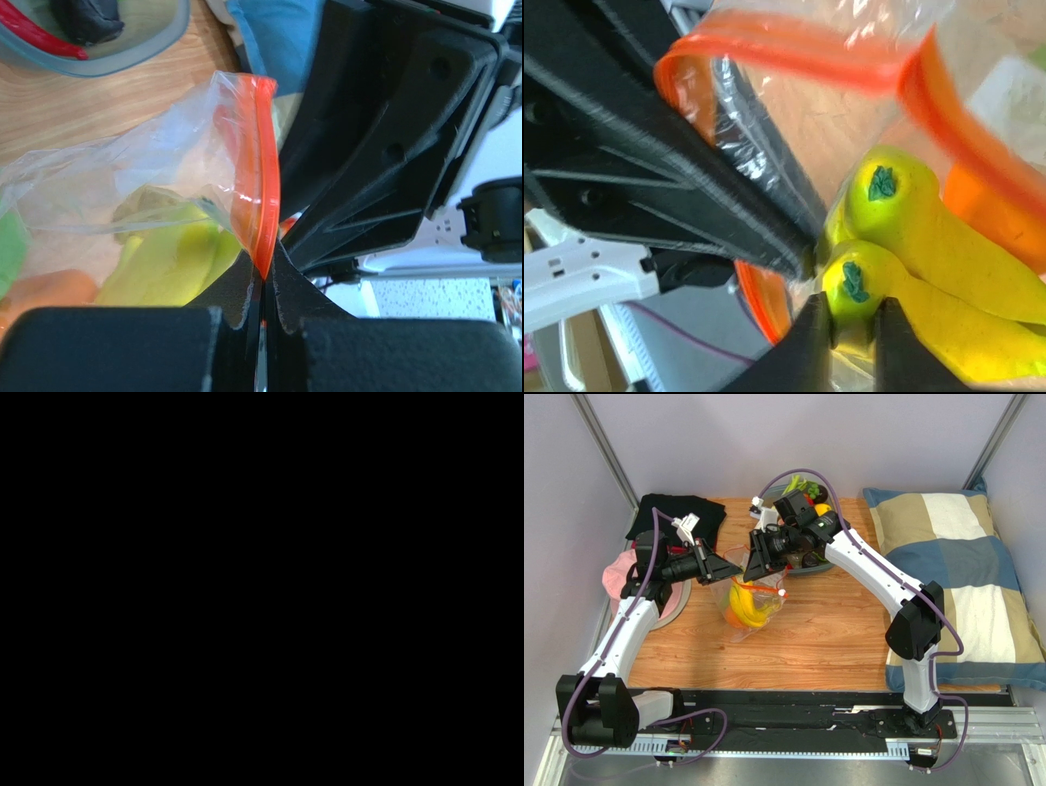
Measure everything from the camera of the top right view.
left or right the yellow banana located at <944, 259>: Right.
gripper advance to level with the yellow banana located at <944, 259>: 0.4 in.
